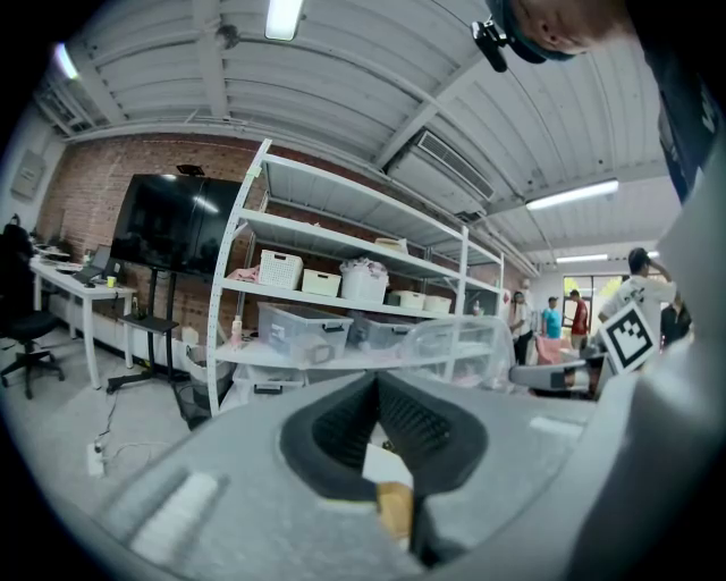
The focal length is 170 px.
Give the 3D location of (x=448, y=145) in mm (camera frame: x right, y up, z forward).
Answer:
(855, 1570, 1452)

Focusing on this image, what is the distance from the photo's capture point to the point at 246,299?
130.5 centimetres

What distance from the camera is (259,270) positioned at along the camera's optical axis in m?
0.993

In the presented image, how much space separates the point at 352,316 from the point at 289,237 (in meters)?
0.858

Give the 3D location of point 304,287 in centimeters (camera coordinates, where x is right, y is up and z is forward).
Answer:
(-41.1, 1.1, 103.5)

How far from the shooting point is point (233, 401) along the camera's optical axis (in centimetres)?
86.5

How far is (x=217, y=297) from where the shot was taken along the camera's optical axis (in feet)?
2.479

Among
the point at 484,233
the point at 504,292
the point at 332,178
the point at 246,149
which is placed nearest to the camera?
the point at 332,178

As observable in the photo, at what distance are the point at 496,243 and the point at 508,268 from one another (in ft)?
4.266

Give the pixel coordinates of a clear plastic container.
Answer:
(459, 342)

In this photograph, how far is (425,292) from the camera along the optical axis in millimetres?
2097

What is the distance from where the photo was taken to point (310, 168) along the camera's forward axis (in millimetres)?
949

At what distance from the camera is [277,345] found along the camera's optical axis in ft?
3.180

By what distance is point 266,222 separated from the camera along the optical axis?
0.866m

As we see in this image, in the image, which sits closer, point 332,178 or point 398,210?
point 332,178

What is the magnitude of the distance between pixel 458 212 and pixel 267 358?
2.757 m

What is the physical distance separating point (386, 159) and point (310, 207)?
1.021 metres

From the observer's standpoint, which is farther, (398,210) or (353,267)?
(398,210)
